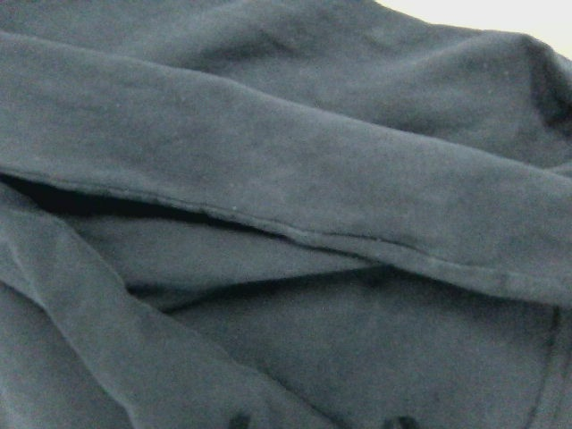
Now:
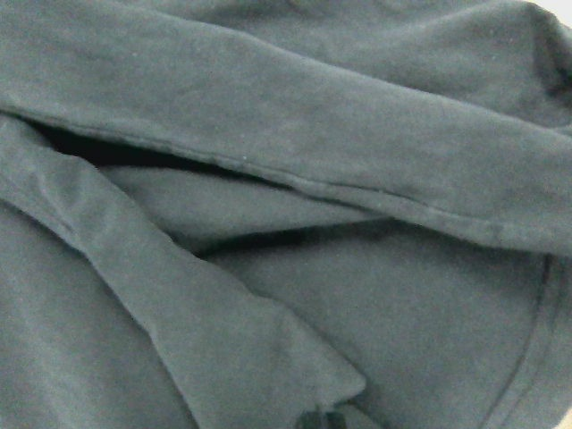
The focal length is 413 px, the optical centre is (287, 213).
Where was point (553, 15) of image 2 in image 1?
[550, 47]
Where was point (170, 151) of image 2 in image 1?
[156, 202]
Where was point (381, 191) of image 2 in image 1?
[378, 240]
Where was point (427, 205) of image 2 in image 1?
[428, 254]
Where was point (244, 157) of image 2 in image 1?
[234, 207]
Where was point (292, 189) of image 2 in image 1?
[285, 239]
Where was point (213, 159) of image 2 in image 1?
[201, 209]
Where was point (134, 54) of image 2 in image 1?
[117, 105]
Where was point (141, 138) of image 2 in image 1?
[127, 191]
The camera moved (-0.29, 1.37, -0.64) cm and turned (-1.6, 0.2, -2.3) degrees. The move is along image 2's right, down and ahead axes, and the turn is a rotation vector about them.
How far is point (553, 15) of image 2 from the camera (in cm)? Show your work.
In image 1: (550, 47)
Lens distortion: small
Corrected for the turn = (550, 47) rotated by (1.6, -0.2, 2.3) degrees = (558, 45)
Parallax in y = 45 − 15 = 30 px
Pixels from centre = 45 − 213 = -168 px
Depth = (focal length × move down − pixels from centre × move ahead) / parallax = (413 × 1.37 − (-168) × (-0.64)) / 30 = (565.81 − 107.52) / 30 = 458.29 / 30 = 15.3 cm
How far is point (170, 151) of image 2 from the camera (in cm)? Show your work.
In image 1: (156, 202)
Lens distortion: small
Corrected for the turn = (156, 202) rotated by (1.6, -0.2, 2.3) degrees = (155, 185)
Parallax in y = 185 − 151 = 34 px
Pixels from centre = 185 − 213 = -28 px
Depth = (focal length × move down − pixels from centre × move ahead) / parallax = (413 × 1.37 − (-28) × (-0.64)) / 34 = (565.81 − 17.92) / 34 = 547.89 / 34 = 16.1 cm
